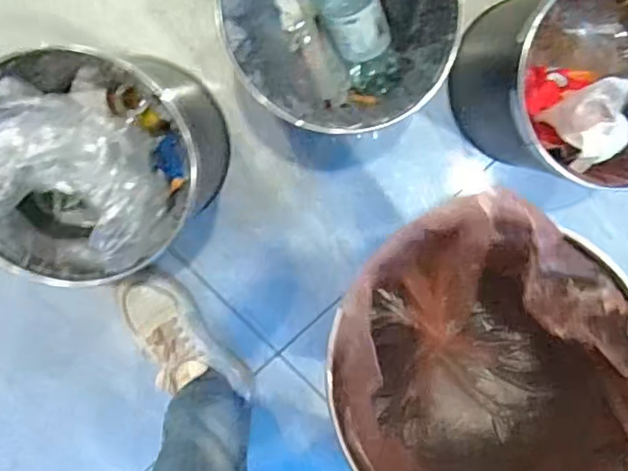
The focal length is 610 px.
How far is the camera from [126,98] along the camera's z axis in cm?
62.6

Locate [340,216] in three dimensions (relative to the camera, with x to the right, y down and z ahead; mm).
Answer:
(39, -28, 866)

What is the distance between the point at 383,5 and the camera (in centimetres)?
68.6

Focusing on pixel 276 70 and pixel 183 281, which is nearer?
pixel 276 70

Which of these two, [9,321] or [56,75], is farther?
[9,321]

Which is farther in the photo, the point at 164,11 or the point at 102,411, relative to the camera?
the point at 102,411

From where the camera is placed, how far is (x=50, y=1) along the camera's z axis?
2.623 feet

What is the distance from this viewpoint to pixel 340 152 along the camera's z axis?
84.0 centimetres

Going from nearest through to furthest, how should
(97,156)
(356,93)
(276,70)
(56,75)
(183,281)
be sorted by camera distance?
(97,156) → (276,70) → (56,75) → (356,93) → (183,281)

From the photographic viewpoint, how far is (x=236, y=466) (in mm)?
708

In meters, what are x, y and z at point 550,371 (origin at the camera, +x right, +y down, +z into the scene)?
(0.223, 0.128, 0.563)

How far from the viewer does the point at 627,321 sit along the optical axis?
1.335ft

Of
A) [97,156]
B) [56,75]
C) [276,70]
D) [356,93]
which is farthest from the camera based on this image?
[356,93]

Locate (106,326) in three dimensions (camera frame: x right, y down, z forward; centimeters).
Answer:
(-28.7, 12.6, 87.9)

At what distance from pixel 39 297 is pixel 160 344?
0.627 ft

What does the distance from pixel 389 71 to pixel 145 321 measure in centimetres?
46.4

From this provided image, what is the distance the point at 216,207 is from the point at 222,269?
3.47 inches

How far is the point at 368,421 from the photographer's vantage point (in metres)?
0.39

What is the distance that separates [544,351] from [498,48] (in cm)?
39.6

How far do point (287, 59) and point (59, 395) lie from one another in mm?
595

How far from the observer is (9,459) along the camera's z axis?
0.92 meters

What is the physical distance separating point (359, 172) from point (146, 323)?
1.164ft

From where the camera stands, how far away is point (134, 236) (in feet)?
1.91
